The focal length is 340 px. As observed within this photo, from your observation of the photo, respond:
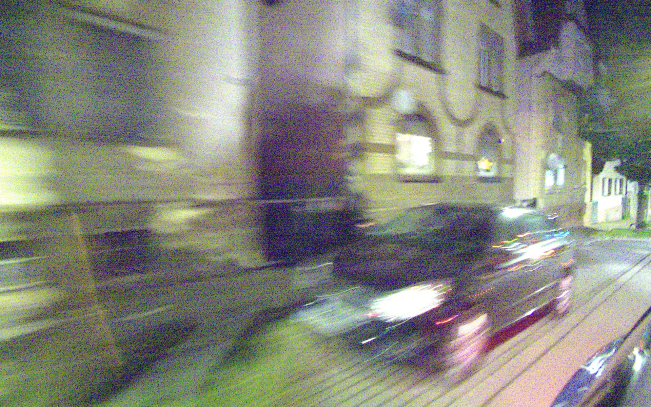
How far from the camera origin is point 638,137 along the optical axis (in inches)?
595

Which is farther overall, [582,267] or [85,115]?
[582,267]

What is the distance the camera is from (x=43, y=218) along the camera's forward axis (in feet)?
13.2

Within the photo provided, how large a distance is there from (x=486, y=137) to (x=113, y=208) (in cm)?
1187

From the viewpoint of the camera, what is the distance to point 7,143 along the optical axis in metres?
3.87

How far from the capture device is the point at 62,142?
4200mm

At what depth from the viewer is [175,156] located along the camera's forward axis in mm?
5070

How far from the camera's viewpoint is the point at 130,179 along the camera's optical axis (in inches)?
185

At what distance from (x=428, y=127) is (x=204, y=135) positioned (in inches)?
263

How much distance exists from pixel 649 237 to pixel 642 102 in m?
5.25

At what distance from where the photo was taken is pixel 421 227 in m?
4.72

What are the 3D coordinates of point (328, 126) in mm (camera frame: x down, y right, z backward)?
(-1791, 182, -8565)

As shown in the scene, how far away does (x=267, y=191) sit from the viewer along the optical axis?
10.9 metres

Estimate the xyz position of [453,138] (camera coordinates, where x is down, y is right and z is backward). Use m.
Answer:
(-1.79, 4.04, -10.26)

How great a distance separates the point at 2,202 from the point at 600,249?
14.0 metres

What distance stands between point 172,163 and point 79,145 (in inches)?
45.4

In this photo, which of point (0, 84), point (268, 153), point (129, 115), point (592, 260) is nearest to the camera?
point (0, 84)

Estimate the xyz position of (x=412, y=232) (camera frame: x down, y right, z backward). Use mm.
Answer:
(432, 1246, -4595)

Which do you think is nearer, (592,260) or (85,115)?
(85,115)

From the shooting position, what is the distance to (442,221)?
162 inches

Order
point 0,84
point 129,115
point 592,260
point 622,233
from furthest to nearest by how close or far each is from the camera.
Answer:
point 622,233
point 592,260
point 129,115
point 0,84

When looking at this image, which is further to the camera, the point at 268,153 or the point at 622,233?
the point at 622,233

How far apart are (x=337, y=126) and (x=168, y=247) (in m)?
4.89
